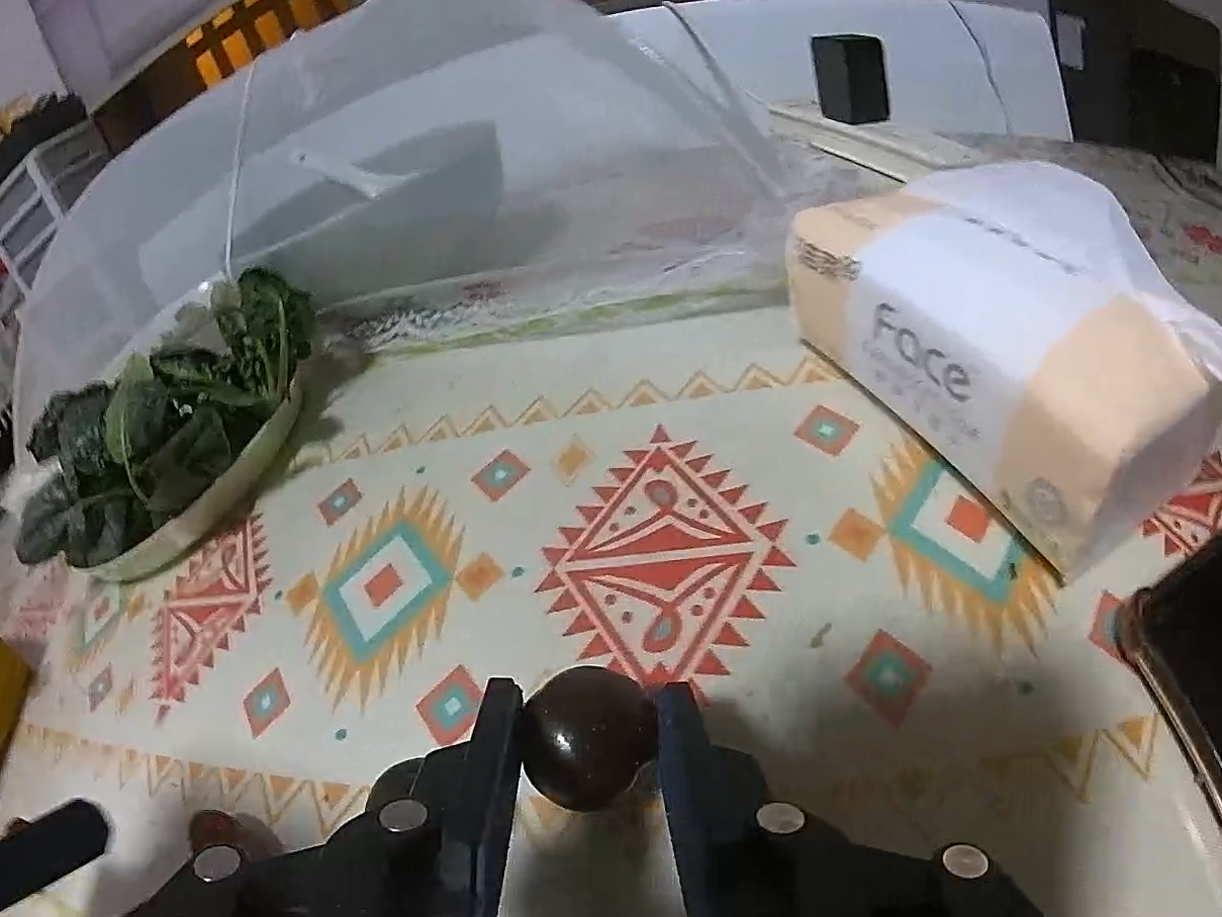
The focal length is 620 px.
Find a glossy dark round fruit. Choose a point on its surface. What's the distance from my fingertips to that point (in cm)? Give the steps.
Where the fingertips would meet: at (587, 709), depth ≈ 12.9 cm
Glossy dark round fruit: at (588, 735), depth ≈ 11.9 cm
Forward = object depth − fingertip depth = 11.9 − 12.9 = -1.0 cm
Right of the fingertips ≈ 0.0 cm
Down from the fingertips ≈ 0.3 cm
Total distance = √(forward² + right² + down²) = √((-1.0)² + 0.0² + 0.3²) = 1.0 cm
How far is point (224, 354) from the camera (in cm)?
24.6
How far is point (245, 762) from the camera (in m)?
0.167
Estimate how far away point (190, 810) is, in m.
0.159
